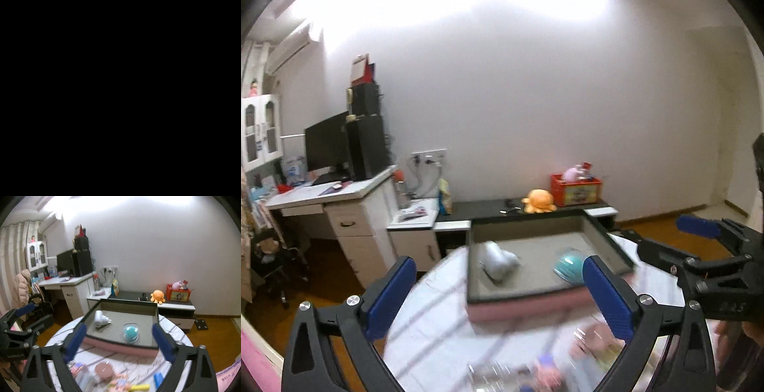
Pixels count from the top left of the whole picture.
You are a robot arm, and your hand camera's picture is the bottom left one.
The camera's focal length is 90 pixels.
<question>Quick one: depth of the table at x=173, y=328? Report lengths in inches. Answer in a sentence.</question>
<answer>That's 12.3 inches.</answer>
<question>Pixel x=74, y=262 and the tray at x=120, y=345: which of them is farther from the lens? Tell me briefly.</question>
<answer>Looks like pixel x=74, y=262.</answer>
<question>For the log: distance between the table at x=173, y=328 and pixel x=127, y=248? Report lengths in inches. Tell me briefly.</question>
<answer>46.4 inches</answer>
<question>Depth comparison between the white plug at x=100, y=319 and the teal ball at x=130, y=331: which is farther? Answer in a sentence.</question>
<answer>The white plug lies farther out.</answer>
<question>Work out which of pixel x=129, y=351 and pixel x=84, y=280 is closer to the camera. Answer in a sentence.</question>
<answer>That would be pixel x=129, y=351.</answer>
<question>Is pixel x=172, y=347 or is pixel x=113, y=233 the farther one from the camera? Answer in a sentence.</question>
<answer>I'd go with pixel x=113, y=233.</answer>
